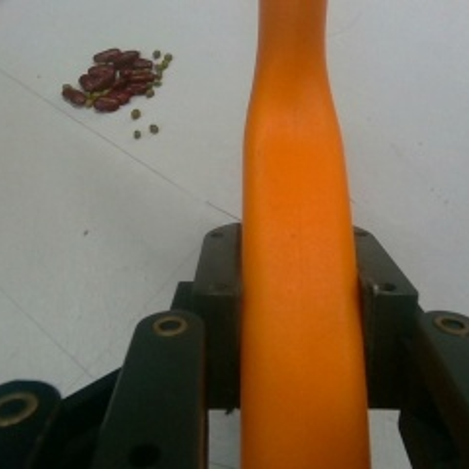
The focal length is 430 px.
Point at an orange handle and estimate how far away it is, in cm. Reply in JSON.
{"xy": [303, 376], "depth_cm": 7.3}
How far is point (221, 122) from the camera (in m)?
0.239
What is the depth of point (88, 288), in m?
0.194
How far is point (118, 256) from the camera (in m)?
0.201
